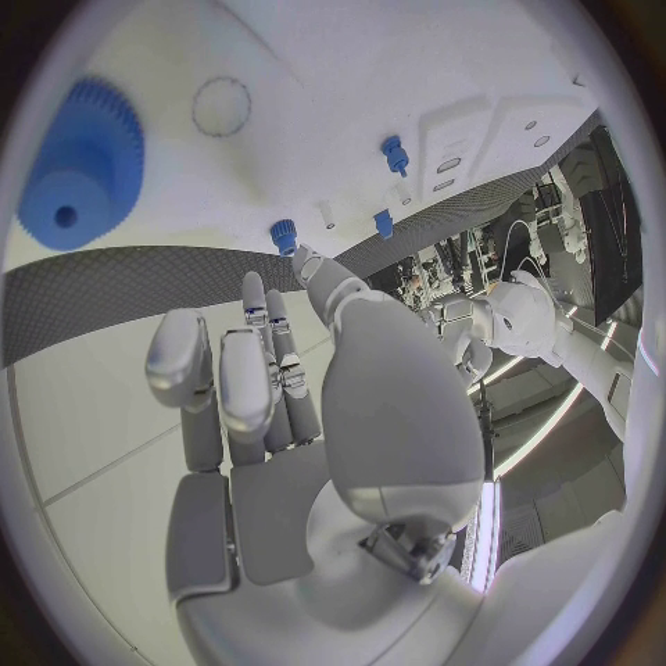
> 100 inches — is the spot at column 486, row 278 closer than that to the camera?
No
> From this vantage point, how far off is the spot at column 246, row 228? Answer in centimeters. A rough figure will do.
Roughly 14 centimeters
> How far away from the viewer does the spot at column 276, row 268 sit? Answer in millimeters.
Roughly 263 millimeters
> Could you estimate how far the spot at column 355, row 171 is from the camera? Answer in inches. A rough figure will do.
Roughly 5 inches
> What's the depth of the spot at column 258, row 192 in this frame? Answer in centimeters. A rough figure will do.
Roughly 10 centimeters
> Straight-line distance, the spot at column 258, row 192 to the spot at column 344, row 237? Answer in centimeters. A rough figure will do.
Roughly 16 centimeters
